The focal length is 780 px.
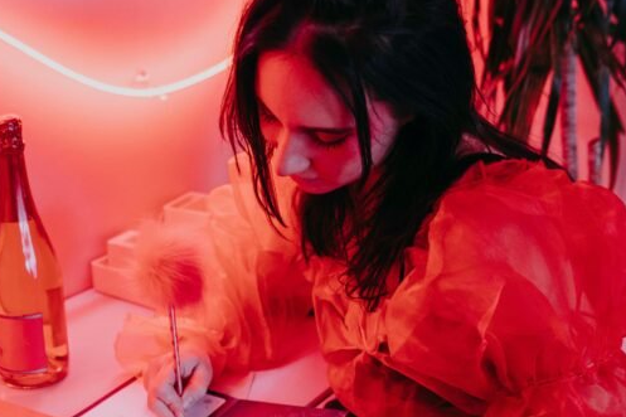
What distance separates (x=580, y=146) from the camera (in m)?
1.95

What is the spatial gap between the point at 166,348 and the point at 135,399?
3.8 inches

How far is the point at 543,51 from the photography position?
1.58 metres

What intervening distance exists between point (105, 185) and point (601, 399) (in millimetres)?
868

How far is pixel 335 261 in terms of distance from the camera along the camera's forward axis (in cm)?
116

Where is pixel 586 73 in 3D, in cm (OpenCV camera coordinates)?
(52, -26, 161)

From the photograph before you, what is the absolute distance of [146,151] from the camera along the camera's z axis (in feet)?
4.77

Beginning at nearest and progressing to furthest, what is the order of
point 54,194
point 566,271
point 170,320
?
1. point 566,271
2. point 170,320
3. point 54,194

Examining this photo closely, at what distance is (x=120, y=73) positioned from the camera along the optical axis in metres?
1.36

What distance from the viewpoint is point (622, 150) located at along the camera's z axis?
184 cm

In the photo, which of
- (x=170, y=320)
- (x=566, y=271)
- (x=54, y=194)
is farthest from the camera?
(x=54, y=194)

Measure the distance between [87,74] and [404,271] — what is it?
0.64 meters

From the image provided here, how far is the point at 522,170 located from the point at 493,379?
259 millimetres

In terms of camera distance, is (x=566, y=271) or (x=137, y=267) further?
(x=137, y=267)

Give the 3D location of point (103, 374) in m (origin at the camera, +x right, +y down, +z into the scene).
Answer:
(-0.31, 0.25, 1.11)

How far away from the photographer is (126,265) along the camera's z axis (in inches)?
53.5

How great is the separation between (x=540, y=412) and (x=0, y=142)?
0.74m

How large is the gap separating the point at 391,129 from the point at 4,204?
0.53 meters

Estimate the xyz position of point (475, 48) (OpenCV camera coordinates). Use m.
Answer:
(0.36, -0.35, 1.85)

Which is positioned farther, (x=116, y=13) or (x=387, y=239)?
(x=116, y=13)

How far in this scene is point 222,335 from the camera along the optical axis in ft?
3.76

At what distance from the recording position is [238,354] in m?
1.16

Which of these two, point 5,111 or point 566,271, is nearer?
point 566,271
